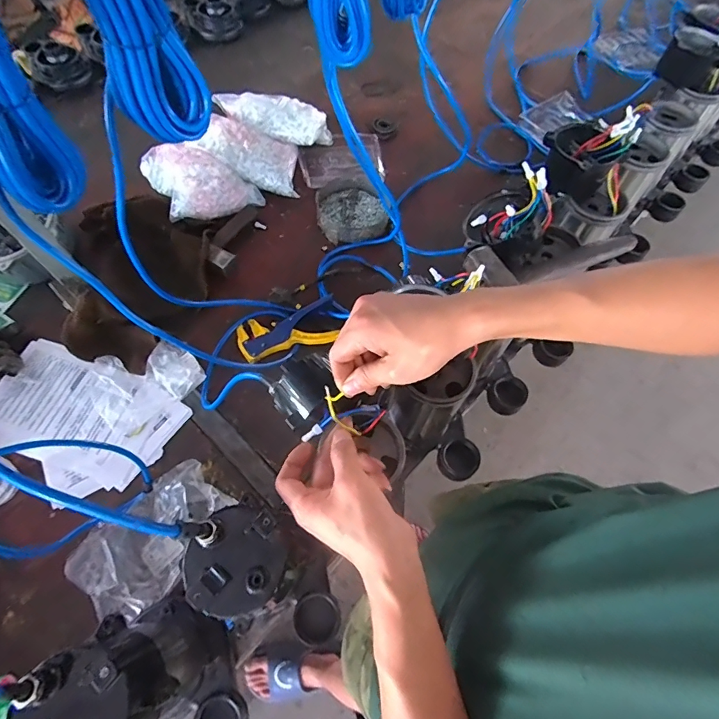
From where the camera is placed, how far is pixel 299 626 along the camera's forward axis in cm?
50.8

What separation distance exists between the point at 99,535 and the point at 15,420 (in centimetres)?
22.8

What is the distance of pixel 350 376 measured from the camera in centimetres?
38.1

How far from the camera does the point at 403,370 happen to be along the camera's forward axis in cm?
34.6

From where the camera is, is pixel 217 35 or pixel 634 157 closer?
pixel 634 157

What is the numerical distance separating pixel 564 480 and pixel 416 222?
589 mm

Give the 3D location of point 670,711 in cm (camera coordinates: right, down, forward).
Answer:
(15.0, 17.0, 20.7)

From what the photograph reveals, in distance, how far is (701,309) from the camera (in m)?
0.31

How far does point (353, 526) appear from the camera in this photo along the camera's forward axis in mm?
327

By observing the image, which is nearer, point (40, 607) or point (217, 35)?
point (40, 607)

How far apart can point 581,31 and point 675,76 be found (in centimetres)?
63.1

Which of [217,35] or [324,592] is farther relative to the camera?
[217,35]

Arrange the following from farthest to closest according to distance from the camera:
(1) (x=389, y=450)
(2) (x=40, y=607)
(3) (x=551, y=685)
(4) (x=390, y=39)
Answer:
1. (4) (x=390, y=39)
2. (2) (x=40, y=607)
3. (1) (x=389, y=450)
4. (3) (x=551, y=685)

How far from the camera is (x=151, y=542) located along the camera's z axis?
556 mm

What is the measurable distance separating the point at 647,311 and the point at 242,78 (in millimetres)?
1160

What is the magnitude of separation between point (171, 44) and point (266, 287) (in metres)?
0.47

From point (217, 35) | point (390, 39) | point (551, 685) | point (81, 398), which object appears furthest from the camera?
point (217, 35)

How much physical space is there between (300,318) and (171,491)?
317 millimetres

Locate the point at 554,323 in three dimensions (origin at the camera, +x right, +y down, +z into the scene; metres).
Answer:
(0.151, -0.027, 0.331)

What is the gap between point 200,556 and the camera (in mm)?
358

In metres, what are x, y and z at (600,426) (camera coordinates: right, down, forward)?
(0.878, 0.244, 1.559)

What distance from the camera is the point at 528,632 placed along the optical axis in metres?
0.29

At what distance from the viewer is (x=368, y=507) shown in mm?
330
